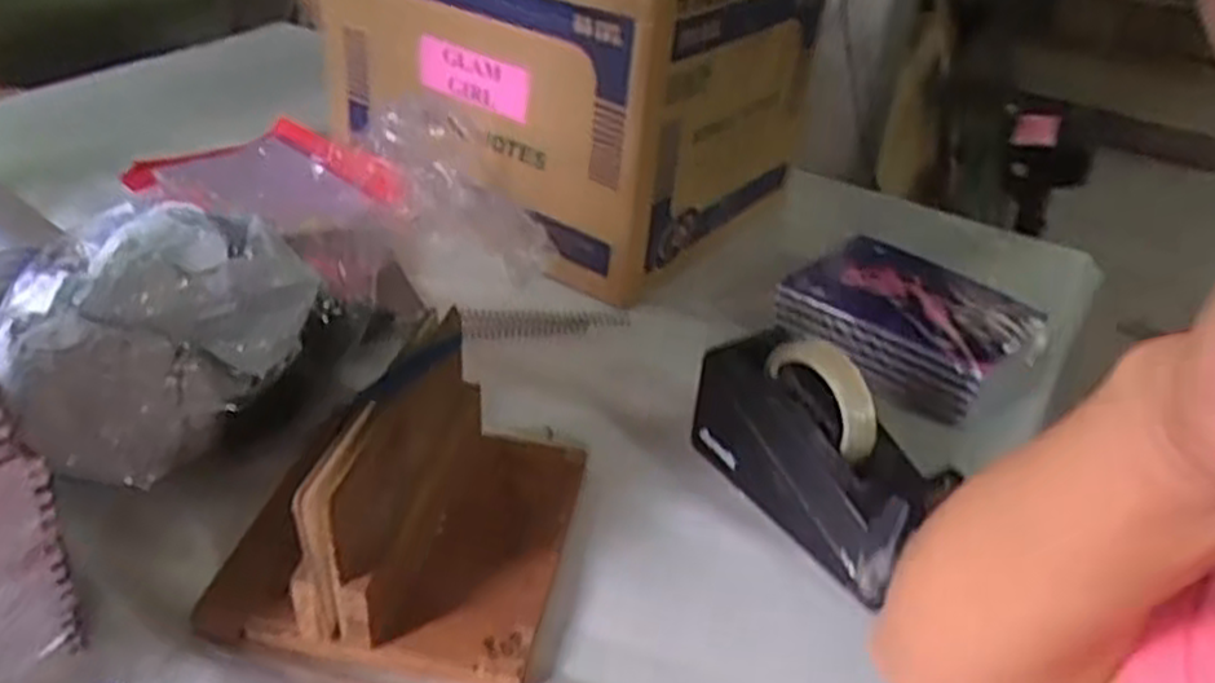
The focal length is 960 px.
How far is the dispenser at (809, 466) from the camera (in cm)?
67.4
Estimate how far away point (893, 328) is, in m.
0.85
